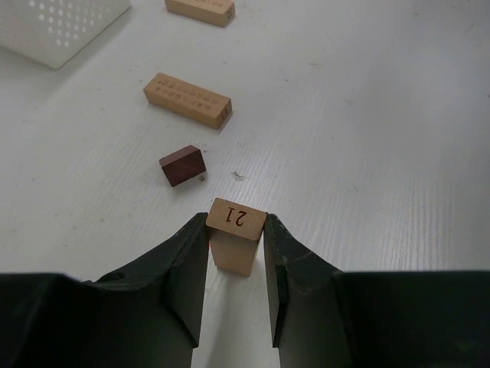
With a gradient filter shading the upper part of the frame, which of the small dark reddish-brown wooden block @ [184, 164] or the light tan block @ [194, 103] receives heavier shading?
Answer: The light tan block.
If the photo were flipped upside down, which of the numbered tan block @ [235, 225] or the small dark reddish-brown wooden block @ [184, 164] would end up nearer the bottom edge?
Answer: The small dark reddish-brown wooden block.
